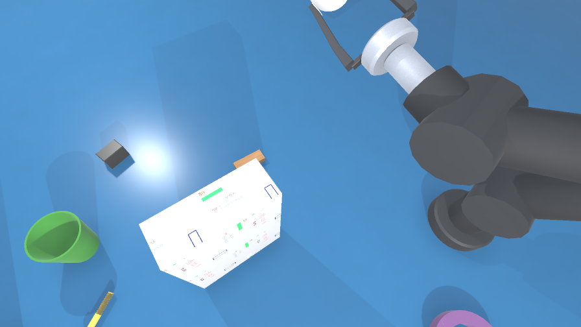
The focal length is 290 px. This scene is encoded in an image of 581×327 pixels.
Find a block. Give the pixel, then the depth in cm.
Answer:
(113, 154), 57.4 cm

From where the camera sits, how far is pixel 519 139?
28.8 centimetres

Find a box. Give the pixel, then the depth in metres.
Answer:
(216,226), 0.329 metres

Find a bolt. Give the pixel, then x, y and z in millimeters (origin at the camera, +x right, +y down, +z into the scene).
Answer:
(100,310), at (-307, 238, 464)

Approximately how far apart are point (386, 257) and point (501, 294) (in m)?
0.210

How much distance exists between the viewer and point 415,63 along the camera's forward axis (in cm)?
34.8

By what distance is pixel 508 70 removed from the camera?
793 millimetres

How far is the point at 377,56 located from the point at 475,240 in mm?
394

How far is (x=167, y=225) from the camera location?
32.7cm

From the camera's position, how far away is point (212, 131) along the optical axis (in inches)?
25.65

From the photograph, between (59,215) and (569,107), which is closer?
(59,215)

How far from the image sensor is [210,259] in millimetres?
386

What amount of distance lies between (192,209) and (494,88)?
361 mm

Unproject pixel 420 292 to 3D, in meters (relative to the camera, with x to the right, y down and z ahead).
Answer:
(0.231, 0.230, 0.510)

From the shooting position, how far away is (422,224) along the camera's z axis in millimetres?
570

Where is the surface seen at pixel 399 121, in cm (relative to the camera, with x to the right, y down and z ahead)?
(26.2, -10.1, 69.0)

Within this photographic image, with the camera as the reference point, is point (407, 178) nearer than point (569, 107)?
Yes

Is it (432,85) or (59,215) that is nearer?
(432,85)

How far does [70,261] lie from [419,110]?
1.914 ft

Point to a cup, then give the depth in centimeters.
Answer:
(60, 239), 50.3 centimeters

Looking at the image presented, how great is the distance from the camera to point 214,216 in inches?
13.17
